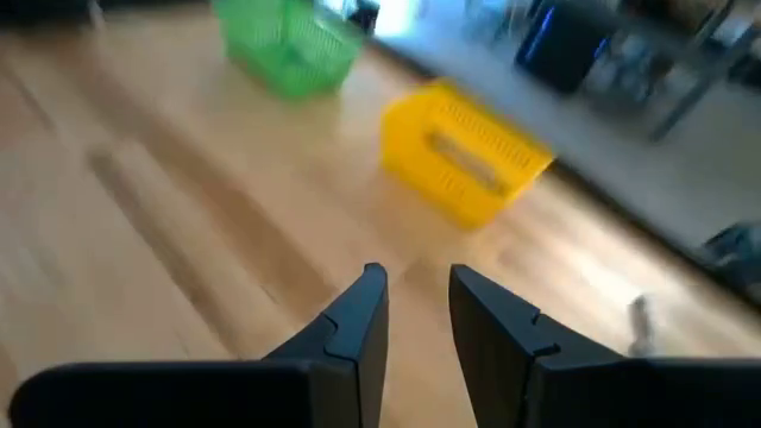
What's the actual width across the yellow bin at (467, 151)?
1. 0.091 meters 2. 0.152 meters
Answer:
2
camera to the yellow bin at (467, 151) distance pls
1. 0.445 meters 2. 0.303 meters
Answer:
1
